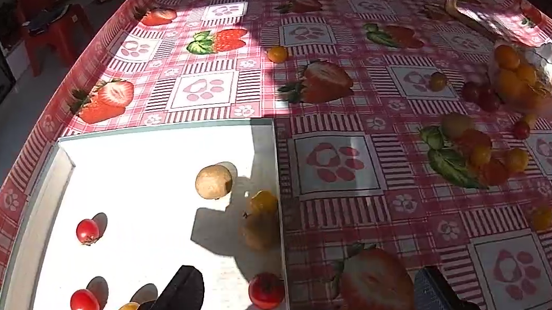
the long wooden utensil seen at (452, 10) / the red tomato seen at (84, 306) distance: 681 mm
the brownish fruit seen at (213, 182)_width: 28 mm
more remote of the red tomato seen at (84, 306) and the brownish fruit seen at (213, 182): The brownish fruit
